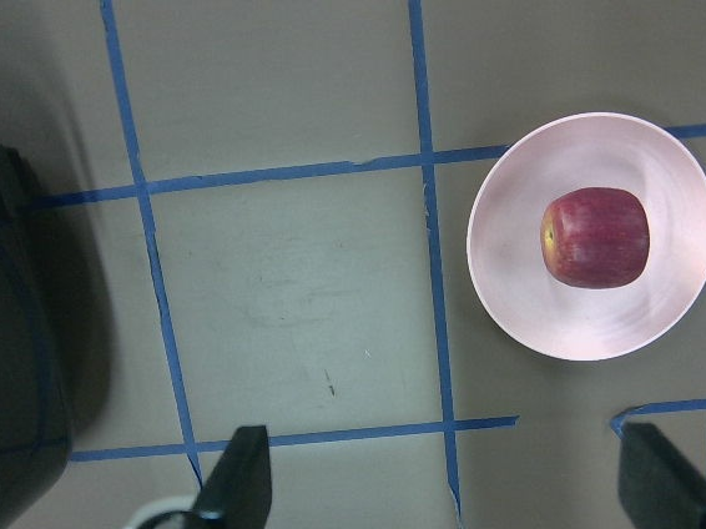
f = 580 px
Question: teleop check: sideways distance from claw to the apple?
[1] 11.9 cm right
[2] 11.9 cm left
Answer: [1] 11.9 cm right

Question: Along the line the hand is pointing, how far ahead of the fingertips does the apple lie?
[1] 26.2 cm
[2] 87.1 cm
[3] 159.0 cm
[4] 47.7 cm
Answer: [1] 26.2 cm

